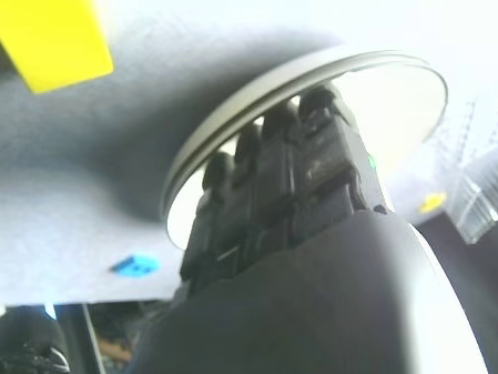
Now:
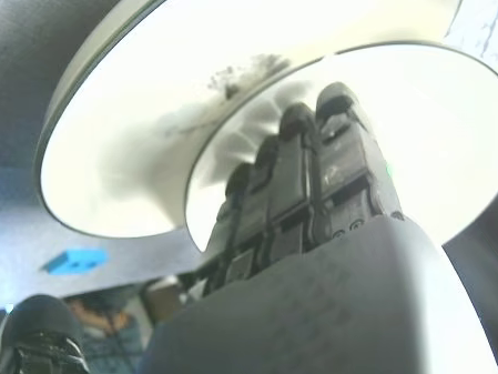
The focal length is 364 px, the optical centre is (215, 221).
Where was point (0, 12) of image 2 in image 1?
[170, 85]
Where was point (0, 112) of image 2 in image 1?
[144, 141]
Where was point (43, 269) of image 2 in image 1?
[112, 269]
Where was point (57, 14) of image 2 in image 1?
[197, 87]
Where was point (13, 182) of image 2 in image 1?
[128, 191]
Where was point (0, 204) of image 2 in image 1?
[113, 207]
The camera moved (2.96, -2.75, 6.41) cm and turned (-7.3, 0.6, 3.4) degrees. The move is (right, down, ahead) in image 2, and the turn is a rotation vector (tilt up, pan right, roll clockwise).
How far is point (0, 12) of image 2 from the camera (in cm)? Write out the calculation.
Match in image 1: (170, 85)
Lens distortion: small
With the camera's turn undone = (170, 85) rotated by (7.3, -0.6, -3.4) degrees = (153, 32)
Disparity in x = 153 − 0 = 153 px
Pixels from centre = 153 − 215 = -62 px
Depth = (focal length × move right − pixels from centre × move ahead) ÷ disparity = (364 × 2.96 − (-62) × 6.41) ÷ 153 = (1077.44 − (-397.42)) ÷ 153 = 1474.86 ÷ 153 = 9.6 cm
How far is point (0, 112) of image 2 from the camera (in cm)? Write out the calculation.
Match in image 1: (144, 141)
Lens distortion: small
With the camera's turn undone = (144, 141) rotated by (7.3, -0.6, -3.4) degrees = (131, 95)
Disparity in x = 131 − 0 = 131 px
Pixels from centre = 131 − 215 = -84 px
Depth = (focal length × move right − pixels from centre × move ahead) ÷ disparity = (364 × 2.96 − (-84) × 6.41) ÷ 131 = (1077.44 − (-538.44)) ÷ 131 = 1615.88 ÷ 131 = 12.3 cm
